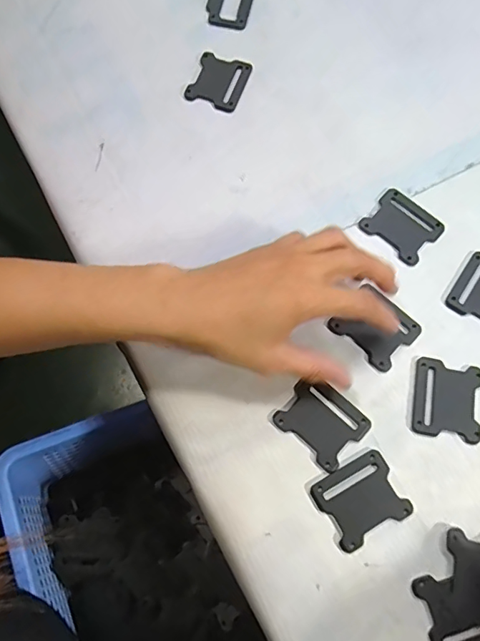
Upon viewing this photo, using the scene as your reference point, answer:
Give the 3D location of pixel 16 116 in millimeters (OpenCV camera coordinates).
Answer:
(-181, -166, 388)

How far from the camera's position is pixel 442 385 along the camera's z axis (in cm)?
32.5

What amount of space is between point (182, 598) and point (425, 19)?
0.53 metres

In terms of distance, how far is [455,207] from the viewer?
371 millimetres

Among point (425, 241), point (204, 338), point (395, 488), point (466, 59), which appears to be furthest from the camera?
point (466, 59)

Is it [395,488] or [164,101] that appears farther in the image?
[164,101]

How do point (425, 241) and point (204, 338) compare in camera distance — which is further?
point (425, 241)

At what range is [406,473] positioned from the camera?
0.31 m

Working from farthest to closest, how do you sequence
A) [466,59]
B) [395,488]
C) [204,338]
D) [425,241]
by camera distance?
1. [466,59]
2. [425,241]
3. [395,488]
4. [204,338]

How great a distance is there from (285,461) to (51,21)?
1.374ft

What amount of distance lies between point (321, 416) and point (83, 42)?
367 mm

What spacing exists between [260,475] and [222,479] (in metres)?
0.02

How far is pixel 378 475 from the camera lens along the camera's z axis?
1.006 ft

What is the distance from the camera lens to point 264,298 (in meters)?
0.27

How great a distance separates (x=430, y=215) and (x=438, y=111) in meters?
0.10

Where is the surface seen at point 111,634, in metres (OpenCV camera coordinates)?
(-0.099, 0.242, 0.373)

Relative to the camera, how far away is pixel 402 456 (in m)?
0.31

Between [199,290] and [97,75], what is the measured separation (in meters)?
0.24

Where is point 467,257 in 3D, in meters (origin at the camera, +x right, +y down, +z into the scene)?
(0.167, -0.046, 0.356)

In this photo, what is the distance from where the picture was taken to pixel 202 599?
0.38m

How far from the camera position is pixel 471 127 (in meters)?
0.39

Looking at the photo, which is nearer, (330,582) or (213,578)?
(330,582)

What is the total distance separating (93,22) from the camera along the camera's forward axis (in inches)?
16.68
